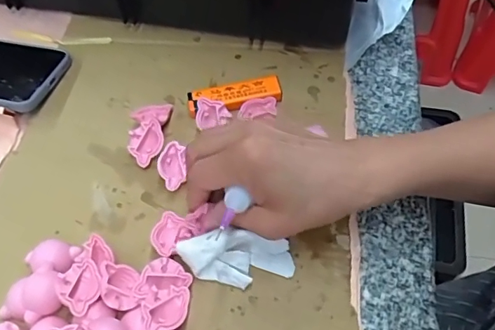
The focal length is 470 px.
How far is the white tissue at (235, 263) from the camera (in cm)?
32.2
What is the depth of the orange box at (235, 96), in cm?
40.1
